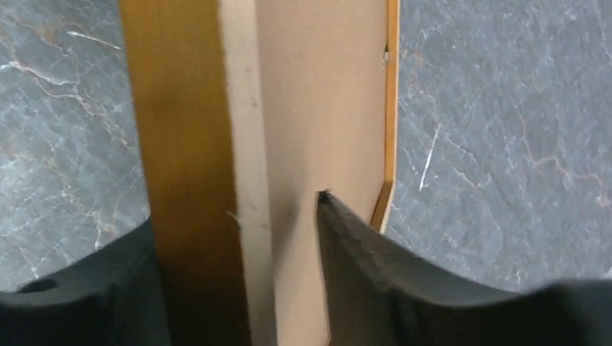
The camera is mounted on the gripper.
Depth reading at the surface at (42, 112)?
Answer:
27.1 centimeters
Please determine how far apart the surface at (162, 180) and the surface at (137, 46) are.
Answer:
2.4 centimeters
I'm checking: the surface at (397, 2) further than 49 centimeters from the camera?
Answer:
No
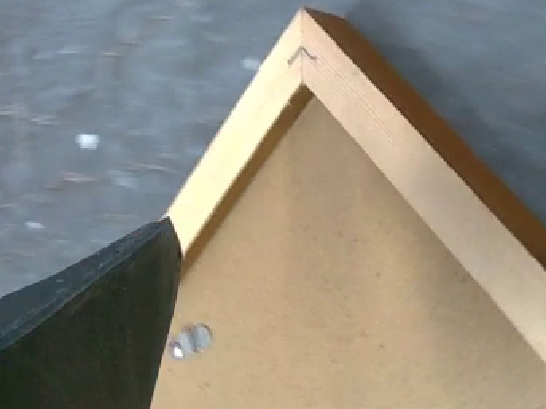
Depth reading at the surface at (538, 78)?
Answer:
16.3 centimeters
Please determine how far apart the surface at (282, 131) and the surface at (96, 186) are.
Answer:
11.2 centimeters
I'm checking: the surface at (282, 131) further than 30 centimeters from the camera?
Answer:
No
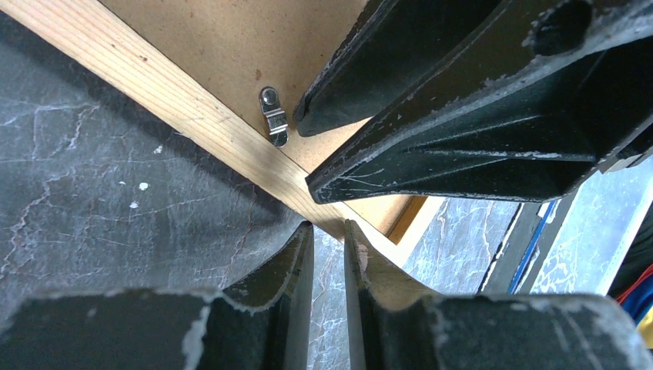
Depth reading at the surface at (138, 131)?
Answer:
10.9 centimeters
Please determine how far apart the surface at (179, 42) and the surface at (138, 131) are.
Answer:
3.2 centimeters
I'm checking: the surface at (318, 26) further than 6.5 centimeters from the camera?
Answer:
Yes
